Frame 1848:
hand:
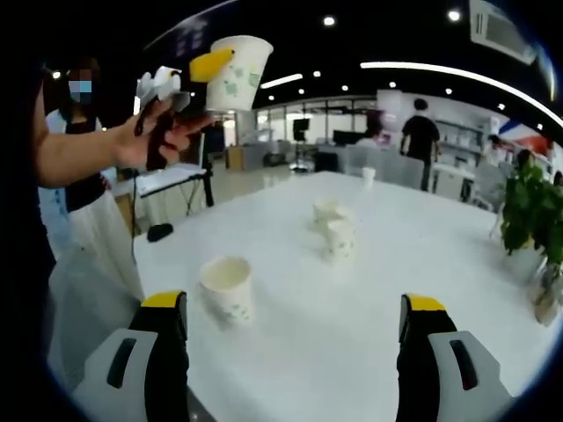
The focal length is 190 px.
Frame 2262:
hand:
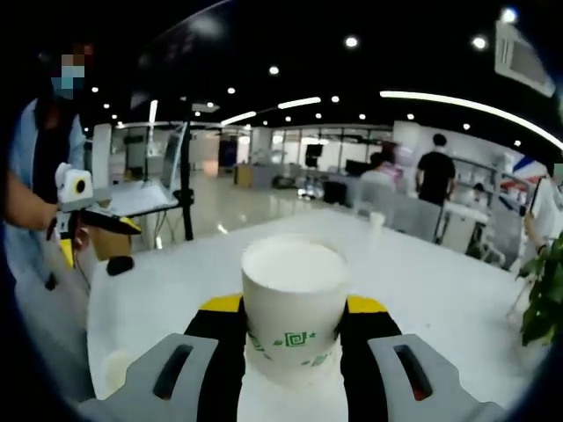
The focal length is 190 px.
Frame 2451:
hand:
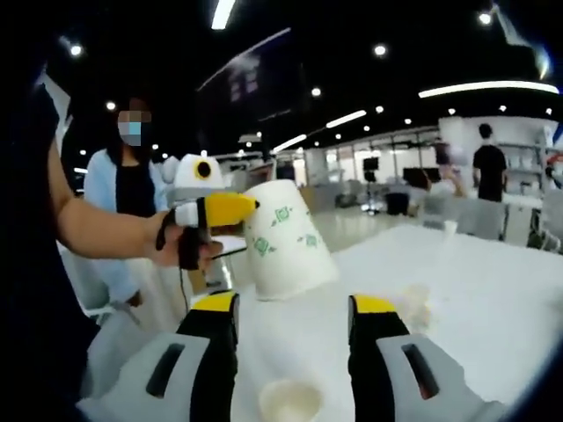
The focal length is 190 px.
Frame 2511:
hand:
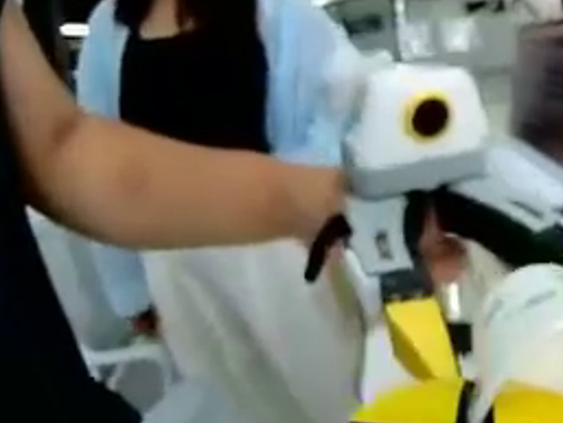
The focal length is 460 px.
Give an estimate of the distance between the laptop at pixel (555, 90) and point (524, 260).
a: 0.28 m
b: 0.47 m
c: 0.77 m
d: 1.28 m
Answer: b
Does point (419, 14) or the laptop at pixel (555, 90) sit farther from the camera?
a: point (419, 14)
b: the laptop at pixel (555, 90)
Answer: a
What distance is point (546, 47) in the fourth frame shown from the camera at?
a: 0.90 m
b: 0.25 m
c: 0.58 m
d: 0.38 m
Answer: c
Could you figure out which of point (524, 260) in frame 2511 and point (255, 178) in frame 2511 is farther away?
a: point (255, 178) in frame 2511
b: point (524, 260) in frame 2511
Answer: a
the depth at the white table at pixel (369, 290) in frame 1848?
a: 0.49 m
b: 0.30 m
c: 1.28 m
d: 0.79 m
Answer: b
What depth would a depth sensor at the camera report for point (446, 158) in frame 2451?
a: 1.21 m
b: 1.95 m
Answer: b
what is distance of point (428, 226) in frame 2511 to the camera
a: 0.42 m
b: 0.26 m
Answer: b
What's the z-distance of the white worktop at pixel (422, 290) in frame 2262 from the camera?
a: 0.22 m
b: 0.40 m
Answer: b
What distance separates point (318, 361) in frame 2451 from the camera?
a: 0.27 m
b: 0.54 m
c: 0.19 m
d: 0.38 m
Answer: a
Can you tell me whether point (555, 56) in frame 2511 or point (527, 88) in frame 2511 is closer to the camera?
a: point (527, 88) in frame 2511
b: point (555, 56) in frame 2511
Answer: b
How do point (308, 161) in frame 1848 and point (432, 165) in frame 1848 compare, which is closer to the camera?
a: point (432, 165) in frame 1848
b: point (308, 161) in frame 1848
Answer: a
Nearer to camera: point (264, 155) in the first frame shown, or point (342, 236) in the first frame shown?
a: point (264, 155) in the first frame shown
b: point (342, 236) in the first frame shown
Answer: b
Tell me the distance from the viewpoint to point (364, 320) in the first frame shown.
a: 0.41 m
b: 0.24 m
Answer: b
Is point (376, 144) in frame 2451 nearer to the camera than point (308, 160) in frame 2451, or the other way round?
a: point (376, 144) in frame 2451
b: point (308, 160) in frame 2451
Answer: a
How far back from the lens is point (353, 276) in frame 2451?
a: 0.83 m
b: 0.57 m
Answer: b
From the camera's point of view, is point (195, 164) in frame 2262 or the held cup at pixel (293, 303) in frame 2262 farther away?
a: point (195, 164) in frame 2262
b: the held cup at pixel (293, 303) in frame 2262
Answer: a
